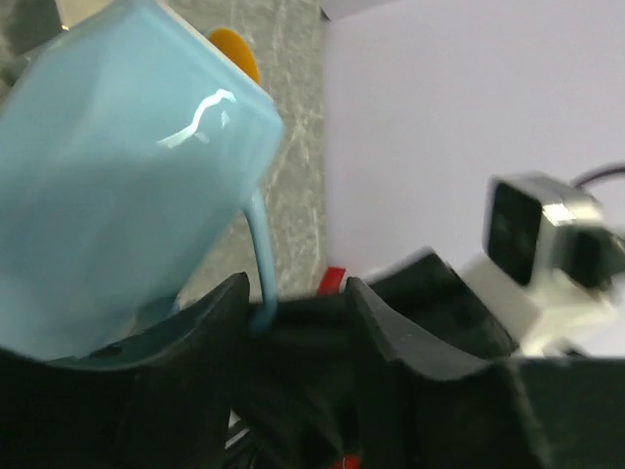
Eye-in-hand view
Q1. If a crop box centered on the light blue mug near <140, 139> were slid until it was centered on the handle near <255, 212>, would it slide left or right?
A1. right

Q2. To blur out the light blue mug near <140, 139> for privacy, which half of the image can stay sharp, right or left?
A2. right

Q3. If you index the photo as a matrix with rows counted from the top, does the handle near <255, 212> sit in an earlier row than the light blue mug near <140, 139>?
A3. no

